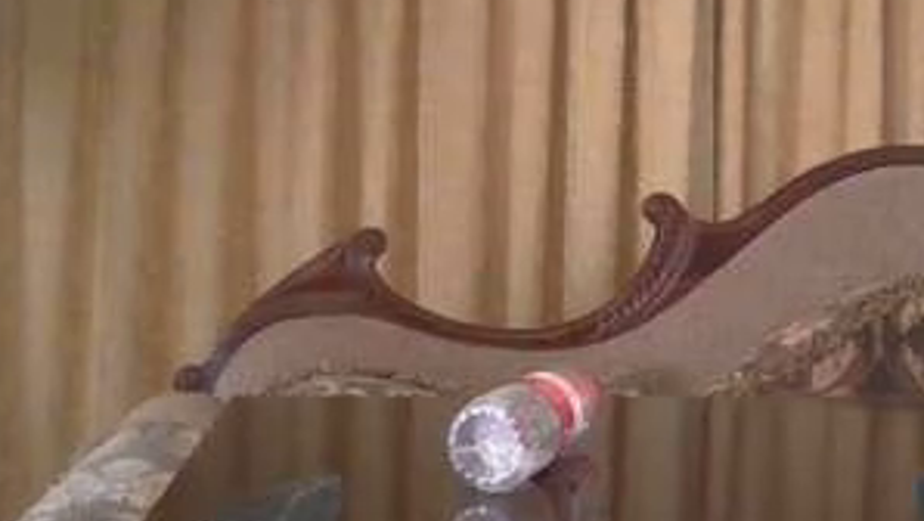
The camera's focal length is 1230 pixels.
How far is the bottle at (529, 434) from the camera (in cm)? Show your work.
Actual size ≈ 6.2 cm
Opposite edges: (505, 387), (546, 467)
Apparent size = √((546 − 505)² + (467 − 387)²) = 90 px
Depth = focal length × actual size / apparent size = 1230 × 6.2 / 90 = 84.7 cm
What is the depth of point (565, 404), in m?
0.883
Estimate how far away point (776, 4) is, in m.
2.962
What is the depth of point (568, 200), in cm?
286.2
